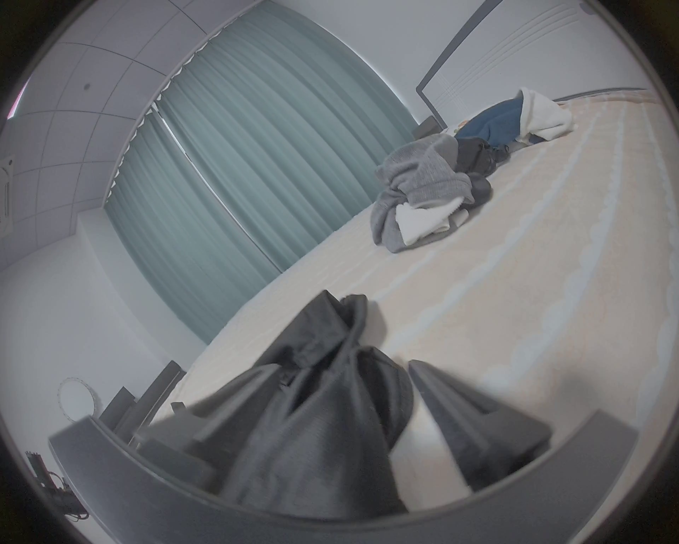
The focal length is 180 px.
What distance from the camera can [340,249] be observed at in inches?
22.52

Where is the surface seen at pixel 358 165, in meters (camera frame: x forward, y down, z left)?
(1.295, -0.830, -0.152)

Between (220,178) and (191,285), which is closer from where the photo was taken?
(220,178)

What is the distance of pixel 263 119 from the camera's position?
3.750ft

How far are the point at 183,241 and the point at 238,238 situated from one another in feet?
2.30

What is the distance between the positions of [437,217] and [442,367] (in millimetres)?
180

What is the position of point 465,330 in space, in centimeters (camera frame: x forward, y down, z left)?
(10.6, 4.0, -8.6)

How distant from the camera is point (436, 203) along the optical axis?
20.6cm

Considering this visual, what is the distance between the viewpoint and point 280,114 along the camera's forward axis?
1.14m

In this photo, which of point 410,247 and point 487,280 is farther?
point 410,247

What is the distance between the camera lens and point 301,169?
130.6 cm

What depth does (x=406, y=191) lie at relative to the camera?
0.23 metres

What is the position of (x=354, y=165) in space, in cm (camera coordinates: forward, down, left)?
(129.7, -82.7, -11.9)

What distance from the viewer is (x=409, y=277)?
0.664 feet

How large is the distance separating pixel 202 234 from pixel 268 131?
43.78 inches

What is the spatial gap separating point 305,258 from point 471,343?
986mm

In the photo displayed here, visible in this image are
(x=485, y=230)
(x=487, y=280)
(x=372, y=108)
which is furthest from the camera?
(x=372, y=108)

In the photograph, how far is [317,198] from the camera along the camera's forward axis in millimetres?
1392

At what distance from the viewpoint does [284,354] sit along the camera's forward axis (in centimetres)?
17.2

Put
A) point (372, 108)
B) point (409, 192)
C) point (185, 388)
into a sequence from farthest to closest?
point (372, 108), point (185, 388), point (409, 192)

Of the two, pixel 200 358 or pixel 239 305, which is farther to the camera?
pixel 239 305

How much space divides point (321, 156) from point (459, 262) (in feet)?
4.73

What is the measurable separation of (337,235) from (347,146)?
85.6 cm
